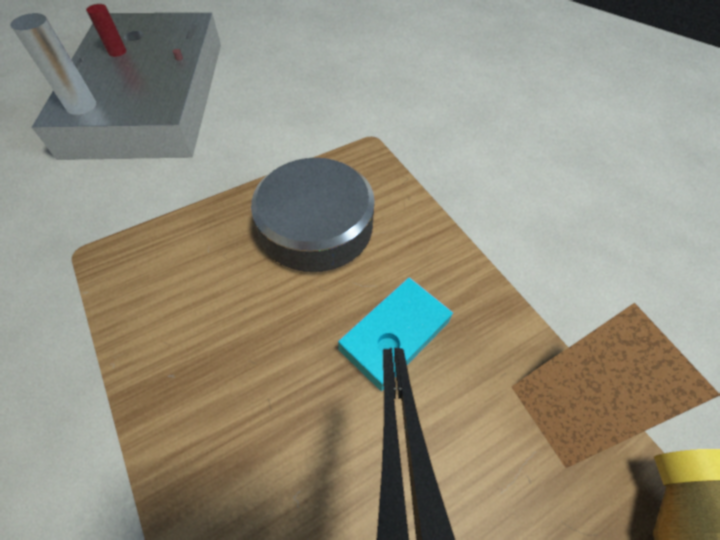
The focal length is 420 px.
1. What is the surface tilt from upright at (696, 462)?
60°
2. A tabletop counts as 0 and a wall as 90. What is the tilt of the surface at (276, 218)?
0°
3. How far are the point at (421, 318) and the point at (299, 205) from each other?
110 mm
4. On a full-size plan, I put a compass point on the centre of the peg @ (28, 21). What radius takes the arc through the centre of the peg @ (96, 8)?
79 mm
